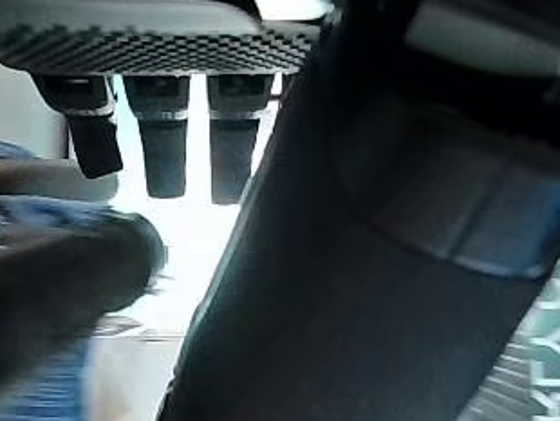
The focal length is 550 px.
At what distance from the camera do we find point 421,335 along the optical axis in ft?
0.201

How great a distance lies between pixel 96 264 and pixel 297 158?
0.049m

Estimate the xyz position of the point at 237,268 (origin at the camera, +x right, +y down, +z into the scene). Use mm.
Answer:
(-5, 7, 67)

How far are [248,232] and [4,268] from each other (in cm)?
3.7

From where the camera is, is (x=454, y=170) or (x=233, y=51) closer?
(x=454, y=170)

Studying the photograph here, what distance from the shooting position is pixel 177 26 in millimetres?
73

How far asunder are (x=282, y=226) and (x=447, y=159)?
0.018 meters

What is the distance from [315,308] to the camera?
2.40 inches

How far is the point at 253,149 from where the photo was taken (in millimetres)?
147

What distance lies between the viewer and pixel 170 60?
8.9cm

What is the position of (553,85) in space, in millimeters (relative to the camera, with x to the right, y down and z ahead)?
(26, -12, 58)

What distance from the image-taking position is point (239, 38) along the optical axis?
79 millimetres

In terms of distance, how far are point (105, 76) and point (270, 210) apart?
81 mm

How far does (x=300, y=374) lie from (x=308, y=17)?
44mm

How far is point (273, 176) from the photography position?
64 mm

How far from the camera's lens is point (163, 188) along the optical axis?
0.167m

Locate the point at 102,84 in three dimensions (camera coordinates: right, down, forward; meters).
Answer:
(-0.043, -0.030, 0.131)

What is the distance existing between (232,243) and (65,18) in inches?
1.38

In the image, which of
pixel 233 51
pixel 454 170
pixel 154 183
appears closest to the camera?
pixel 454 170

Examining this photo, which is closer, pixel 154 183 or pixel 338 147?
pixel 338 147

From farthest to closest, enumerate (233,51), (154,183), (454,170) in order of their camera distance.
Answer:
(154,183)
(233,51)
(454,170)

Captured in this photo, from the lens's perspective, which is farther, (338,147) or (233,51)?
(233,51)

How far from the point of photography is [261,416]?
0.067 metres
